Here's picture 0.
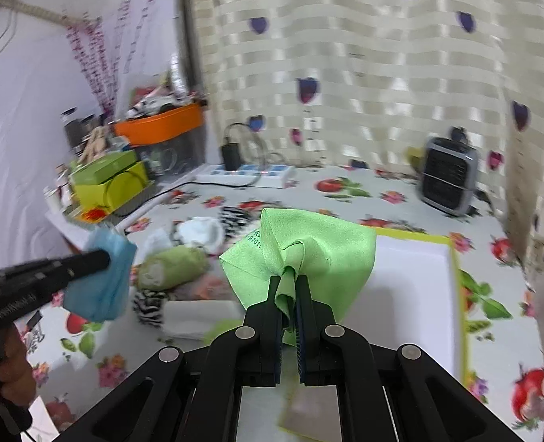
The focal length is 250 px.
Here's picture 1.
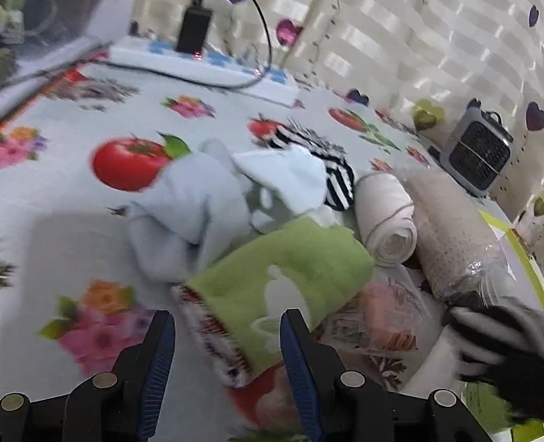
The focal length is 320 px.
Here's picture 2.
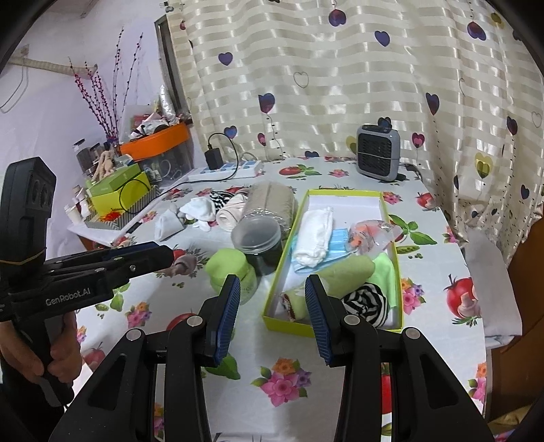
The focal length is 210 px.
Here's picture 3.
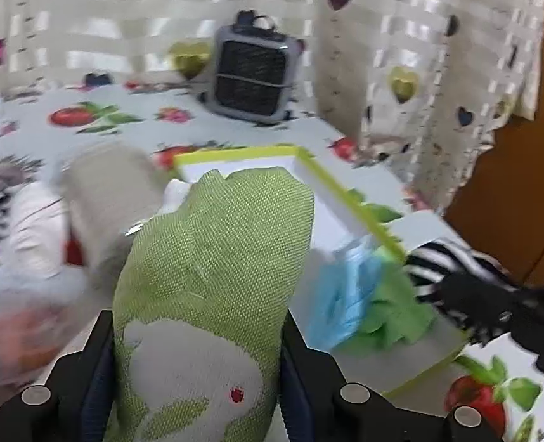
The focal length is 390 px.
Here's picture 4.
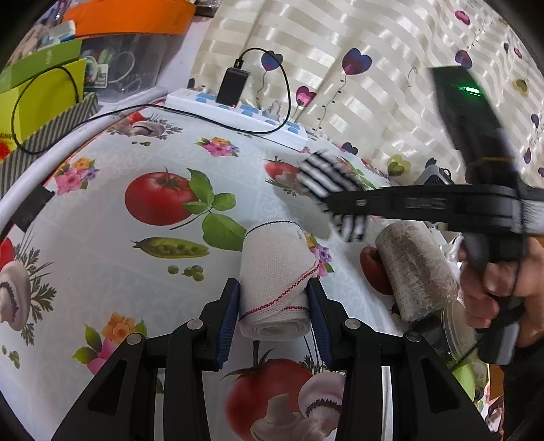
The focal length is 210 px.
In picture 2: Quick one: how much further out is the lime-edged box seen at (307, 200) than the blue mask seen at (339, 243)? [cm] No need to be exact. 13 cm.
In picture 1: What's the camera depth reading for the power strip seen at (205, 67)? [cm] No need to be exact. 37 cm.
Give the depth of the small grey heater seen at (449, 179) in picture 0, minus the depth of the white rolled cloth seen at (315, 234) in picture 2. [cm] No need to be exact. 9 cm.
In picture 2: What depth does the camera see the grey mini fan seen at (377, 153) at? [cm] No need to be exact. 43 cm.
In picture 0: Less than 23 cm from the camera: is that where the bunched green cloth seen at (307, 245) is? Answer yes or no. Yes.
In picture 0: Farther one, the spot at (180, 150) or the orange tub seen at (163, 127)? The spot at (180, 150).
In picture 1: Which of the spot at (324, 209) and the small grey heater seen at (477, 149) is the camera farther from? The small grey heater seen at (477, 149).
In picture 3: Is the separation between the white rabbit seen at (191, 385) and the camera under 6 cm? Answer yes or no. No.
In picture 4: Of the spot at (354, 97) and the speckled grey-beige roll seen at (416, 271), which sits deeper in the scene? The spot at (354, 97).
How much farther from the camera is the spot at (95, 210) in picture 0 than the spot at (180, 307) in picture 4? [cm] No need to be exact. 47 cm.
